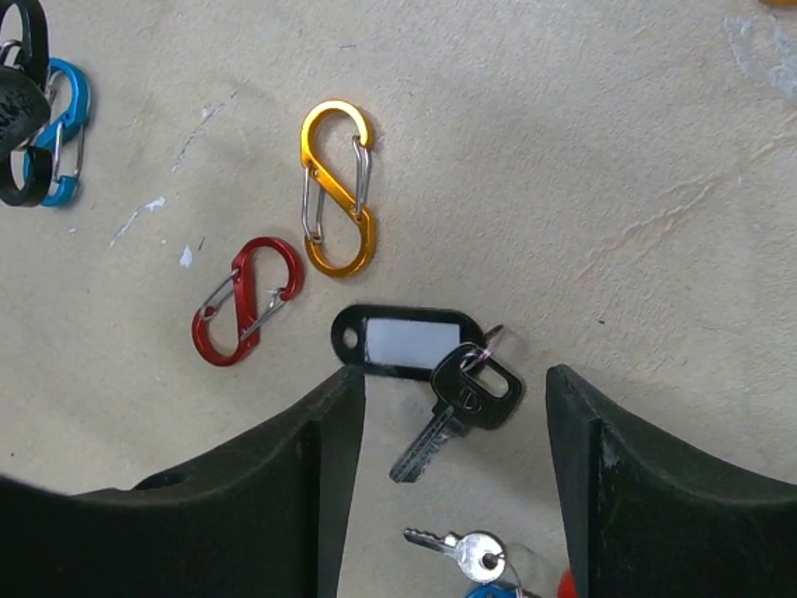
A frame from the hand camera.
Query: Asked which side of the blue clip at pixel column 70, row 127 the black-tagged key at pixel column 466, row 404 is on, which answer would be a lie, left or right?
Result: Left.
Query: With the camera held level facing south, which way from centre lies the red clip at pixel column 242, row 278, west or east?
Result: East.
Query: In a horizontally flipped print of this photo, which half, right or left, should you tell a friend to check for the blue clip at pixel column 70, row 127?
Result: Right.
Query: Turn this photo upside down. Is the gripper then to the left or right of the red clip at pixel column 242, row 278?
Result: Left.
